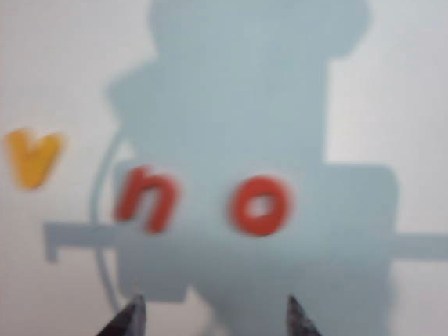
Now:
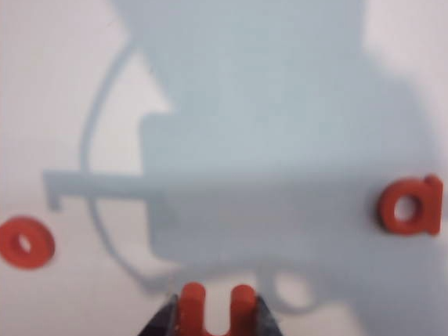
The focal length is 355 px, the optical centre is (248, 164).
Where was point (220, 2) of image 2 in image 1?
out of view
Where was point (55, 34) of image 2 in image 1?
[430, 11]
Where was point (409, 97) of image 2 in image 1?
out of view
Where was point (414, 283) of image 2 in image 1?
out of view
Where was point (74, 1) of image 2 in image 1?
out of view
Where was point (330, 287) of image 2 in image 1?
out of view
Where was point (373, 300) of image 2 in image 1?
out of view
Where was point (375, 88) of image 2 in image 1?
out of view
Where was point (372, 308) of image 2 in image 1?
out of view
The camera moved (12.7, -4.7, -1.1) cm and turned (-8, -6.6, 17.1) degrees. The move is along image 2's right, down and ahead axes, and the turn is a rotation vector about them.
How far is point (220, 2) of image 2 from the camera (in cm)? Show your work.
In image 1: out of view, so can't triangulate
Estimated depth ≈ 11.7 cm
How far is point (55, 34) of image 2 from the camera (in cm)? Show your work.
In image 1: (430, 11)
Lens distortion: small
Without the rotation = (430, 11) rotated by (8, 6.6, -17.1) degrees = (433, -127)
Disparity in x = 433 - 55 = 378 px
Pixels from centre = 433 - 248 = 185 px
Depth = (focal length · move right - pixels from centre · move ahead) / disparity = (355 · 12.7 - 185 · (-1.1)) / 378 = (4508.5 - (-203.5)) / 378 = 4712 / 378 = 12.5 cm
